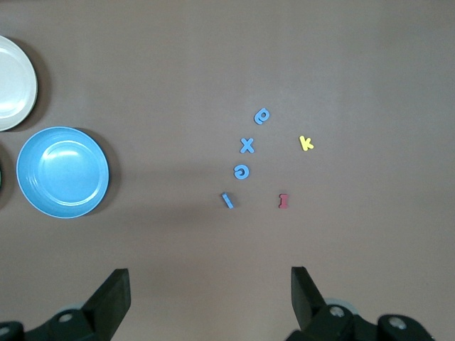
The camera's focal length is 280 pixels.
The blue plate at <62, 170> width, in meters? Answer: Approximately 0.197 meters.
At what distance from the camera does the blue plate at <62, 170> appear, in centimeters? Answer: Approximately 60.3 centimeters.
